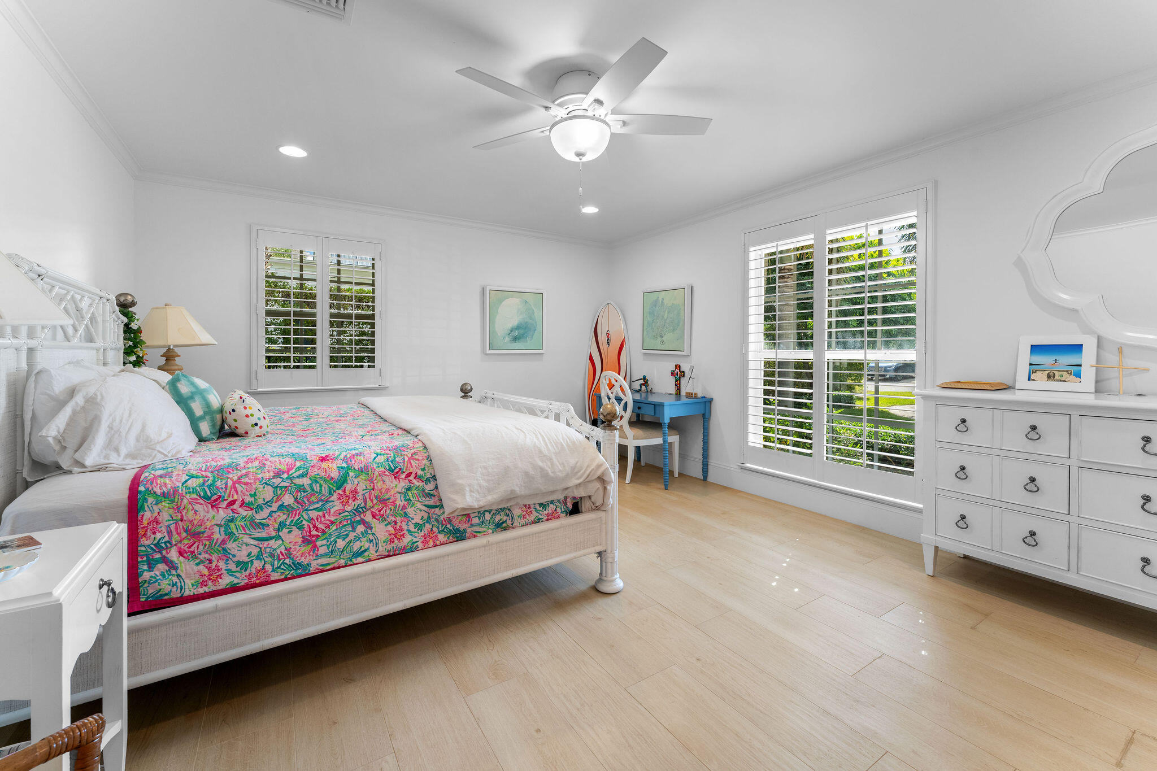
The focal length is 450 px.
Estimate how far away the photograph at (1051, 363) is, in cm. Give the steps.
Edges: (1017, 362), (1095, 362)
Actual size ~ 40.4 cm
Size in pixels = 1095 - 1017 = 78 px
Distance = focal length * actual size / size in pixels = 450 * 40.4 / 78 = 233.1 cm
